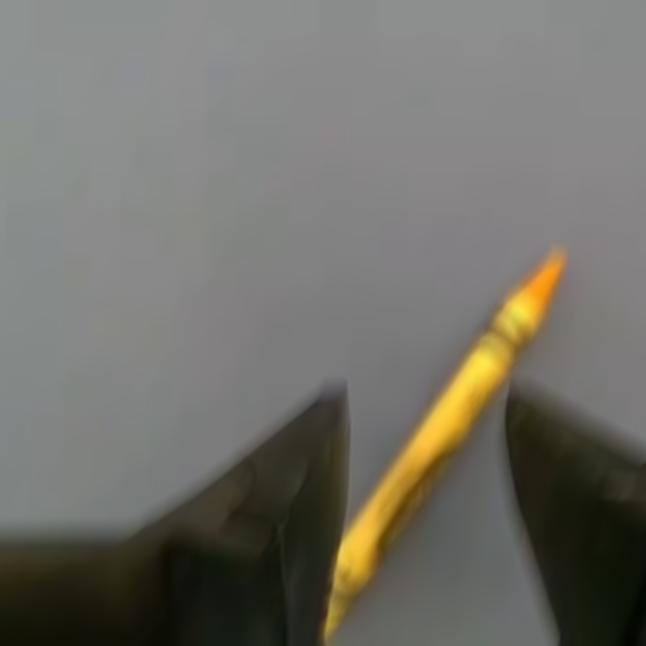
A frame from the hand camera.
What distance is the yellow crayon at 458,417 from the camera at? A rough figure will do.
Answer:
12 centimetres.
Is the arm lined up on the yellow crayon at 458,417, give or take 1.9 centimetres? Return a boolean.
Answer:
True
